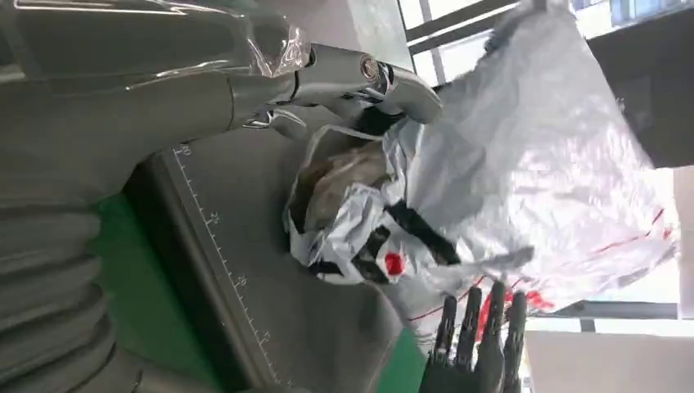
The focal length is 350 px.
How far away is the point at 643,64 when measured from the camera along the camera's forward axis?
31.9 centimetres

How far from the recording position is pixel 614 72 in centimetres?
33.1

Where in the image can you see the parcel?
[524, 163]

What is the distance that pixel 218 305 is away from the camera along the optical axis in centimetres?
23.2

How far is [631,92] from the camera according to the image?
13.02 inches

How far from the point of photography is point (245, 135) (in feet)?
0.921

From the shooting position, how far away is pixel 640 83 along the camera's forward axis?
32.5 cm

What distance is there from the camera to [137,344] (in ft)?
0.696
